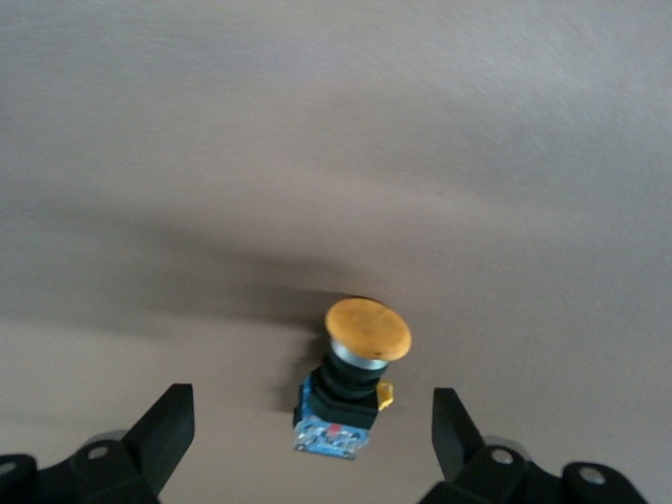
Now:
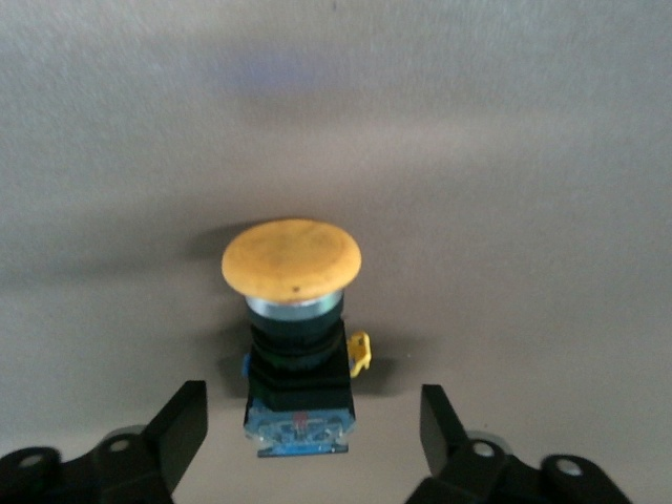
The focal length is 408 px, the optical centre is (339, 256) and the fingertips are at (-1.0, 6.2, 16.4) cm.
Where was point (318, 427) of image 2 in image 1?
[343, 438]
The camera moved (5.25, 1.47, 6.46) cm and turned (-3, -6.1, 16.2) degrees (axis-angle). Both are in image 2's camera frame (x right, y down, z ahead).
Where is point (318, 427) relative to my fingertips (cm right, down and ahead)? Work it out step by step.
Match in image 1: (343, 438)
Lens distortion: small
Without the rotation = (343, 438) rotated by (3, 6.1, -16.2) degrees = (433, 401)
Shift in x = 433 − 318 = 115 px
Pixels from centre = 433 − 339 = 94 px
Depth = (focal length × move right − pixels from centre × move ahead) / shift = (408 × 5.25 − 94 × 6.46) / 115 = (2142 − 607.24) / 115 = 1534.76 / 115 = 13.3 cm
Right of the camera = (x − centre x) × depth / focal length = (318 − 339) × 13.3 / 408 = -0.7 cm
Down from the camera = (y − centre y) × depth / focal length = (427 − 256) × 13.3 / 408 = 5.6 cm
Offset = (right, down, depth) − fingertips = (-0.7, 5.6, 13.3) − (-1.0, 6.2, 16.4) = (0.3, -0.6, -3.1) cm
Would closing now pinch that exact spot? maybe
